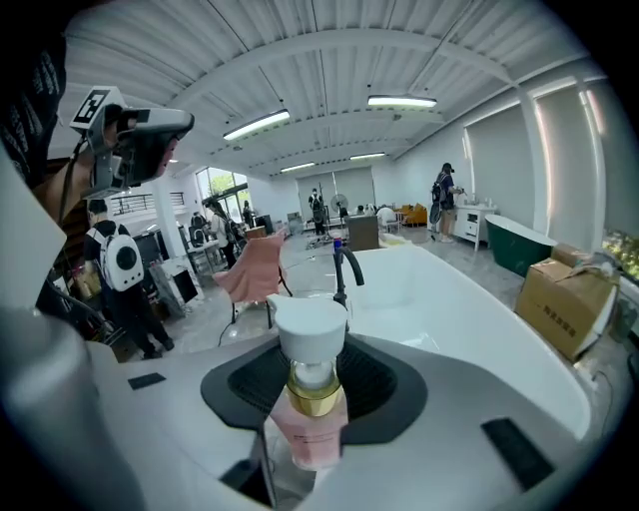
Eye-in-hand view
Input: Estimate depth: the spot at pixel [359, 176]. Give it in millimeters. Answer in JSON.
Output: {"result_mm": 5326}
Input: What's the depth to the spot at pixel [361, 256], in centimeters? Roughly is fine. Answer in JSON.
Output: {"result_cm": 123}
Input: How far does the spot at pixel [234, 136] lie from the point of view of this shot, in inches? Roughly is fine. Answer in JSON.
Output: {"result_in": 78}
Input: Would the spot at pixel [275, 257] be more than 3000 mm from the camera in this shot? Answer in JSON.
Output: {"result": false}
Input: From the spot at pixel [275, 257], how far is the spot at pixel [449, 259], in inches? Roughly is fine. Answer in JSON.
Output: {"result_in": 103}
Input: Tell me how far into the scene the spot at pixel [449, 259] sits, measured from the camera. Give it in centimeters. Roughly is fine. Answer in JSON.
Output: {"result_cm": 195}
